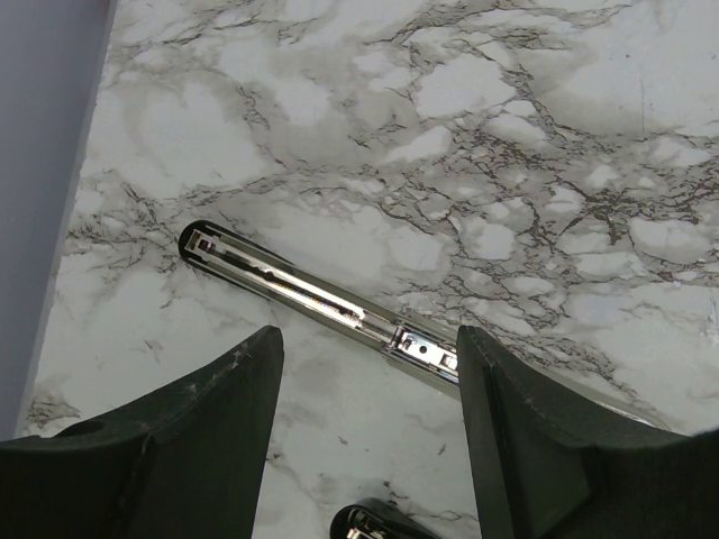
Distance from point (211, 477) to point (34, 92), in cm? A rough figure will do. 39
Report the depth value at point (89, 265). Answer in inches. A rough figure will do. 13
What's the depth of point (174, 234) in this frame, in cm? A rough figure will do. 33
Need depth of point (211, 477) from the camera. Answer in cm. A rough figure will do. 9
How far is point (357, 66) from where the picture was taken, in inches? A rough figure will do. 12
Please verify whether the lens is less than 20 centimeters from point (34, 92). no
